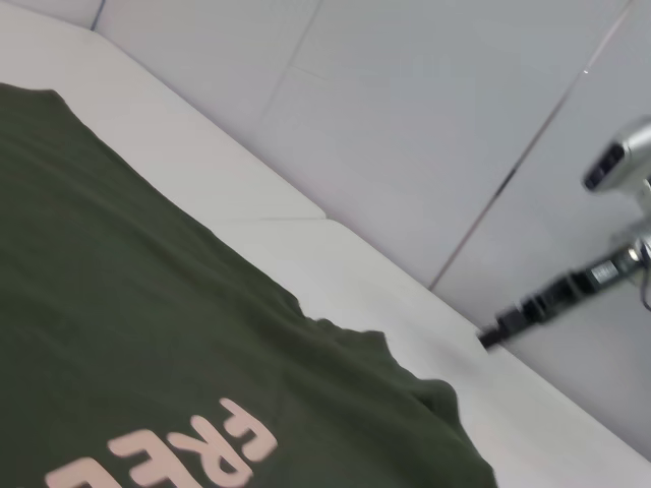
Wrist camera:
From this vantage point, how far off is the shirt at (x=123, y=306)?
44.1 cm.
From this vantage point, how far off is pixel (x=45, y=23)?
97.1 cm.
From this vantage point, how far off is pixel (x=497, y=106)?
81.5 cm.
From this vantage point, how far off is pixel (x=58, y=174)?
56.4 cm.
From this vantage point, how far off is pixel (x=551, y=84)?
78.2 cm.
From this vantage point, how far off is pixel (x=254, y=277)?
58.5 cm.
